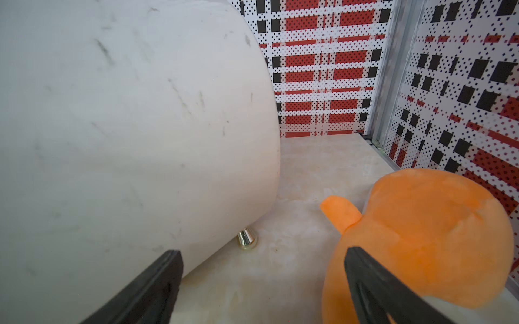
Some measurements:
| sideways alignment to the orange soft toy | Right 13.9 cm. |
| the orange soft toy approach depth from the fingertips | 4.8 cm. |
